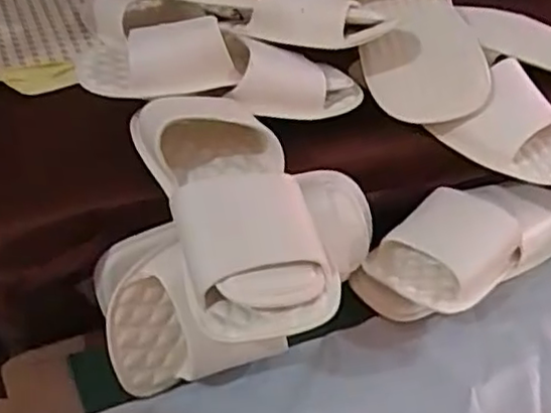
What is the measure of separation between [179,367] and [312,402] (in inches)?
4.01

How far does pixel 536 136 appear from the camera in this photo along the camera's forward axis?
2.017 ft

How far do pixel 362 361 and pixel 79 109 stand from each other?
1.116ft

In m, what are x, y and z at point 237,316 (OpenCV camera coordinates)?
(-0.024, 0.070, 0.440)

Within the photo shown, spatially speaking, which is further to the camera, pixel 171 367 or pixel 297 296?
pixel 171 367

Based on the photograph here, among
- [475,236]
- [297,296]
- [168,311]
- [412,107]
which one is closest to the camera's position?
[297,296]

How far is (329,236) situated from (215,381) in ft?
0.504

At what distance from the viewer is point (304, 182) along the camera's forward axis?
574 millimetres

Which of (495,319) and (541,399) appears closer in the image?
(541,399)

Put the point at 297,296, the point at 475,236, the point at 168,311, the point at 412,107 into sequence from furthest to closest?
the point at 412,107 → the point at 475,236 → the point at 168,311 → the point at 297,296

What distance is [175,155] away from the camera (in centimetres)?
52.4

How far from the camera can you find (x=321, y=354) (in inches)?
21.54

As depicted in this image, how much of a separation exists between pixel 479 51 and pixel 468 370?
12.30 inches

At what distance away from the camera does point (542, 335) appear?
0.581 metres

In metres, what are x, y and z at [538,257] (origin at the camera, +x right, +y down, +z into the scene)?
(0.234, 0.045, 0.630)

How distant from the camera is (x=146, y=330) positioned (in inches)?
19.58

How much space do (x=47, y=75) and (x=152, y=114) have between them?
0.139 meters

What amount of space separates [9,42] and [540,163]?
0.524m

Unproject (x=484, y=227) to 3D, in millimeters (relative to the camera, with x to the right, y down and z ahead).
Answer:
(173, 17, 586)

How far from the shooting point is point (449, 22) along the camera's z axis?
65.9 cm

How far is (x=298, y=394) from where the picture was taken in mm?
520

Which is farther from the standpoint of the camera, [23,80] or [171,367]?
[23,80]

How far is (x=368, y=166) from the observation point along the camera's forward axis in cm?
61.7
